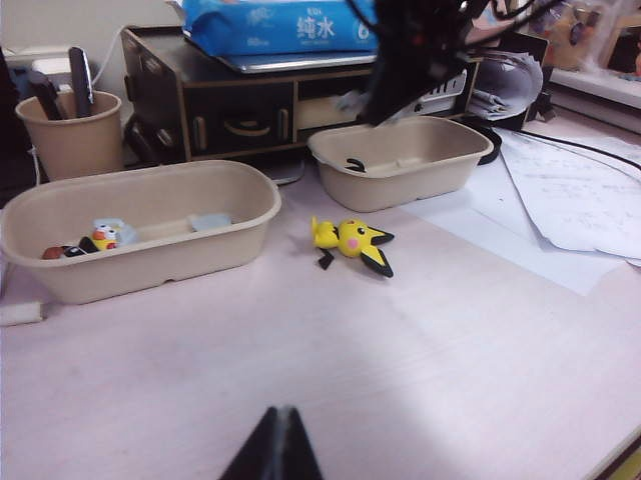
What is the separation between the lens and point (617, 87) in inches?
25.94

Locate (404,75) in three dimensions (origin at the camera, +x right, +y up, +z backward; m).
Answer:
(0.051, 0.113, -0.311)

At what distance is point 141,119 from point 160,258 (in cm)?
26.2

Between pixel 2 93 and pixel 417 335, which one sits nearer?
pixel 417 335

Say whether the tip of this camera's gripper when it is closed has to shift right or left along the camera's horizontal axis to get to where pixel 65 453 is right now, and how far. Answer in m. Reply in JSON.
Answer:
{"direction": "left", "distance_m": 0.120}

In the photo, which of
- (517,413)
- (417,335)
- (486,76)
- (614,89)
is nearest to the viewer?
(517,413)

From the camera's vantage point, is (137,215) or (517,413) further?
(137,215)

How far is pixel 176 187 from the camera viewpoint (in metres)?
0.380

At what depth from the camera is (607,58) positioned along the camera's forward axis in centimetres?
70.0

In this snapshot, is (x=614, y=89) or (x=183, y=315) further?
(x=614, y=89)

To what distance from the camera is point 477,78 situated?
1.828 feet

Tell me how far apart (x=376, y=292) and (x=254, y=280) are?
9.1cm

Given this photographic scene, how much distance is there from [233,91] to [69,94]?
0.452 feet

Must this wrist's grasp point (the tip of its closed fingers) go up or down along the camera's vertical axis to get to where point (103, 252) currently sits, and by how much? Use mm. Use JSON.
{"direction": "up", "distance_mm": 31}

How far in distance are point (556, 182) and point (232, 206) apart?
1.174 ft

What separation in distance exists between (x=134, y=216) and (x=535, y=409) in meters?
0.322

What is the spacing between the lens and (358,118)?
1.690ft

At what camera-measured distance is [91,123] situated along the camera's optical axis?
347 millimetres

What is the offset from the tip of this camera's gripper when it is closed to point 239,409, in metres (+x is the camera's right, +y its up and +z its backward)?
(-0.039, -0.054, -0.154)

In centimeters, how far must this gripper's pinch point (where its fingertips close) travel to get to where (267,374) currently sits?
18.1

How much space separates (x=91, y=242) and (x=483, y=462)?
0.285m

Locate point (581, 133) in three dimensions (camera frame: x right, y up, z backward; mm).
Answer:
(358, 153, -649)

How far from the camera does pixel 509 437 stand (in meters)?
0.244

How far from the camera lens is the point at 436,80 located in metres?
0.305

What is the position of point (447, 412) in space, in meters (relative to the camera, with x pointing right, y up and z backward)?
(0.066, -0.096, -0.255)

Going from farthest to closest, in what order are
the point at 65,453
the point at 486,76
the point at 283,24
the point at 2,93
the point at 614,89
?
1. the point at 614,89
2. the point at 486,76
3. the point at 283,24
4. the point at 2,93
5. the point at 65,453

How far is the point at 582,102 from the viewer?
0.704m
